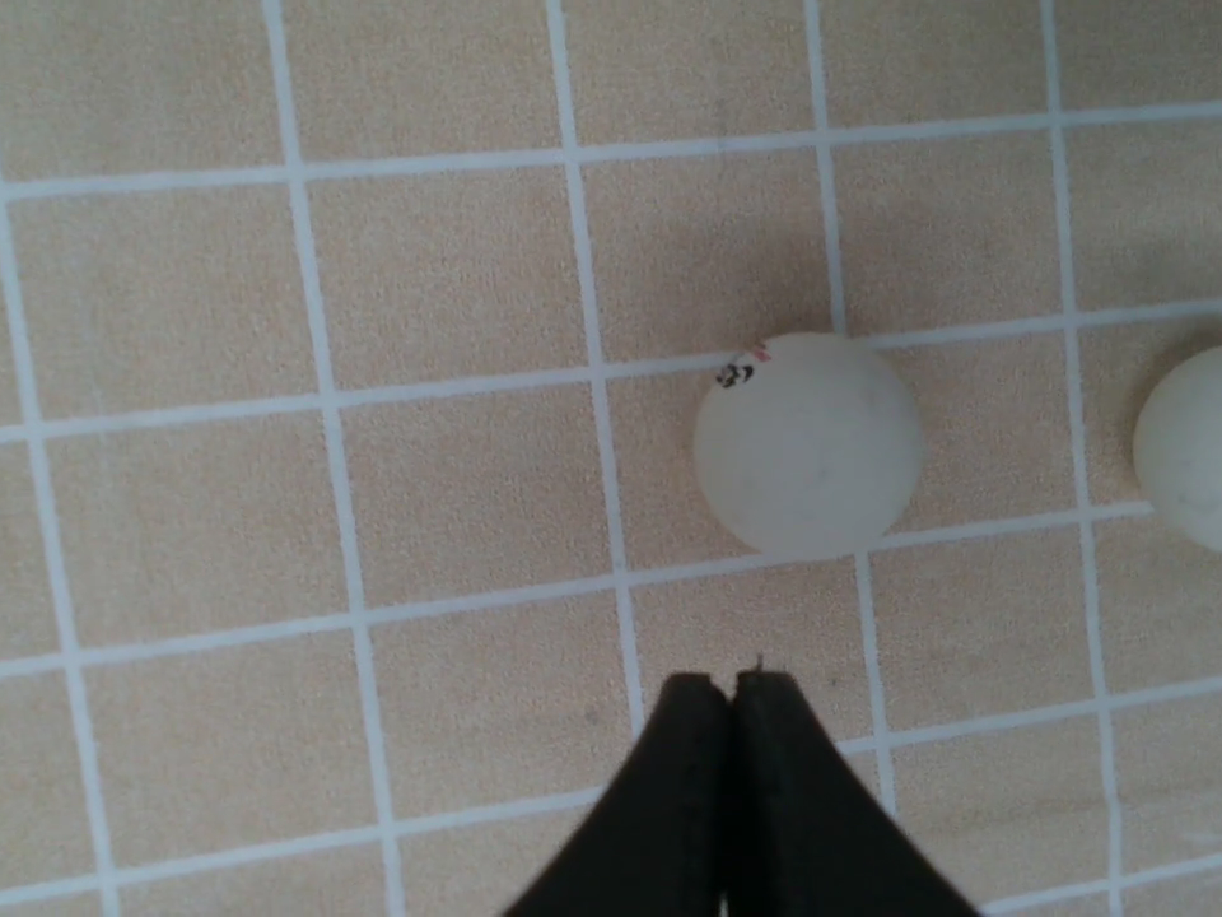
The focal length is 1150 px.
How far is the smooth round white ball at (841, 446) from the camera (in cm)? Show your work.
Real size ≈ 3.8 cm
Edge pixels: (694, 446), (923, 446)
Size in pixels = 923 − 694 = 229 px
Depth = focal length × real size / size in pixels = 1150 × 3.8 / 229 = 19.1 cm
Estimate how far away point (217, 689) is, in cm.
20.0
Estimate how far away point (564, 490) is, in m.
0.21
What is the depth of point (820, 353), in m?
0.19
